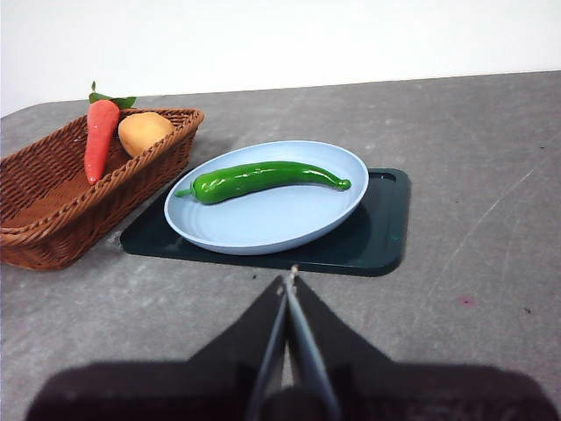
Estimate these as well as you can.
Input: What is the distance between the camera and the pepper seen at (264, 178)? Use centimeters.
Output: 41.3 cm
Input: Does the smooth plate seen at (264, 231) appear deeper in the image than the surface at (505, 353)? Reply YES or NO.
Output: YES
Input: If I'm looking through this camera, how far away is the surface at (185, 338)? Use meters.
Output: 0.281 m
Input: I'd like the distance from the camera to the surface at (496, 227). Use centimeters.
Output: 33.0 cm
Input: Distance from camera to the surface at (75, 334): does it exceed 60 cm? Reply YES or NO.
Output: NO
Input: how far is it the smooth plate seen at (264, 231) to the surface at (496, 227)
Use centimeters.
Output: 19.8 cm
